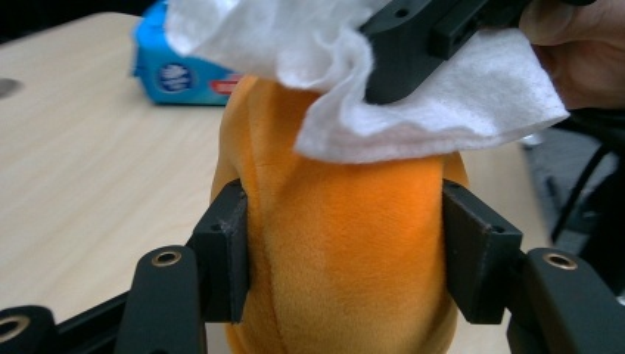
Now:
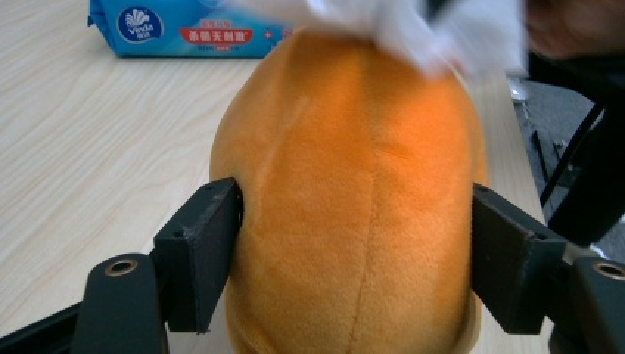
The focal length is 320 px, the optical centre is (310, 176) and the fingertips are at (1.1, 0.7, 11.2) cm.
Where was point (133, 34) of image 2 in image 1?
[168, 85]
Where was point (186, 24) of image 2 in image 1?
[216, 77]
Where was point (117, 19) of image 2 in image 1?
[155, 73]
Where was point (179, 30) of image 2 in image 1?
[209, 82]
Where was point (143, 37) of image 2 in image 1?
[177, 88]
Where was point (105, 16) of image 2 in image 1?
[144, 70]
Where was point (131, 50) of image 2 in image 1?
[166, 99]
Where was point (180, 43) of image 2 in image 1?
[210, 93]
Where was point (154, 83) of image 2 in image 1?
[184, 129]
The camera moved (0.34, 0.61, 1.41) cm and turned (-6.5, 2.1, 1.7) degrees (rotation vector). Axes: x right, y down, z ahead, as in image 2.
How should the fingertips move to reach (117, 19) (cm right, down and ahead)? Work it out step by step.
Same point in image 1: (155, 73)
Lens distortion: small
Corrected for the turn = (155, 73) rotated by (6.5, -2.1, -1.7) degrees = (129, 34)
Shift in y = 34 - 19 = 15 px
Pixels from centre = 34 - 176 = -142 px
Depth = (focal length * move down - pixels from centre * move ahead) / shift = (320 * 0.61 - (-142) * 1.41) / 15 = (195.2 - (-200.22)) / 15 = 395.42 / 15 = 26.4 cm
Right of the camera: about -16.2 cm
Down from the camera: about -13.0 cm
Offset = (right, down, depth) - fingertips = (-16.2, -13.0, 26.4) - (1.1, 0.7, 11.2) = (-17.3, -13.7, 15.2) cm
Between the fingers? no
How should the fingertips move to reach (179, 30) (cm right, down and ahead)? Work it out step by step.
Same point in image 1: (209, 82)
Lens distortion: small, but the shift is too small to rely on once the turn is undone
Depth by eye: about 26.9 cm
Right of the camera: about -11.2 cm
Down from the camera: about -12.4 cm
Offset = (right, down, depth) - fingertips = (-11.2, -12.4, 26.9) - (1.1, 0.7, 11.2) = (-12.3, -13.1, 15.7) cm
Between the fingers? no
